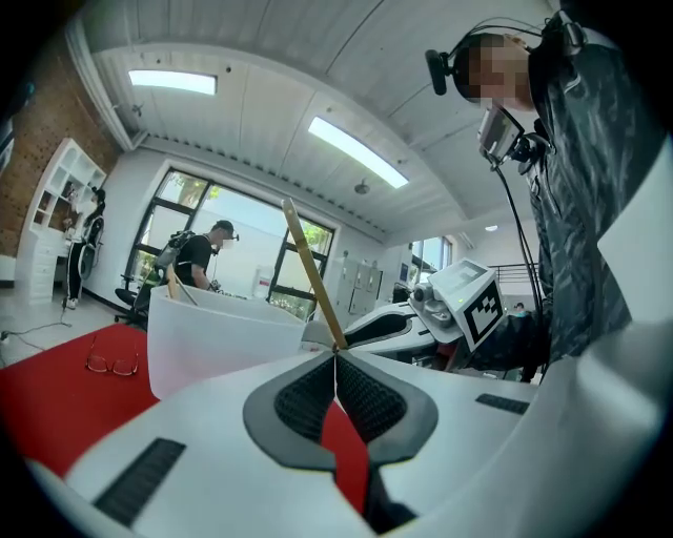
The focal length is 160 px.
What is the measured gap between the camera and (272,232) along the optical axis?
2985 mm

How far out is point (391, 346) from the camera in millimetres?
156

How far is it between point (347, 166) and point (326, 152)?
368 mm

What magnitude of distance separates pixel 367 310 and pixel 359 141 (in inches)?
106.91

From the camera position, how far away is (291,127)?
5.178 ft

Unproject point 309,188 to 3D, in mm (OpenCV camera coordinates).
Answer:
(-552, -1522, 2803)

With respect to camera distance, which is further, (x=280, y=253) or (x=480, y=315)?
(x=280, y=253)

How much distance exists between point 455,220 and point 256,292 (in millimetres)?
3487

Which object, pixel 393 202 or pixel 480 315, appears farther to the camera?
pixel 393 202

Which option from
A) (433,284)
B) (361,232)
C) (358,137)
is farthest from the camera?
(361,232)

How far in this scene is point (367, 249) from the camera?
146.66 inches

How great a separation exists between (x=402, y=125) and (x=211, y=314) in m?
2.17

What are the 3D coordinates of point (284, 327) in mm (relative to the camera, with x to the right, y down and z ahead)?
(-128, 139, 351)

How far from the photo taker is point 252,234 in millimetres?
2804

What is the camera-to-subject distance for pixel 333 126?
1.20 m

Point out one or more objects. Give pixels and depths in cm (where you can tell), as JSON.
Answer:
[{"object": "white container", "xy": [209, 337], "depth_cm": 25.3}, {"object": "person", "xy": [194, 263]}]

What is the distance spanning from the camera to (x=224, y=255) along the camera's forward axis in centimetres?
254.6

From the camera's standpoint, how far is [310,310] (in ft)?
11.04
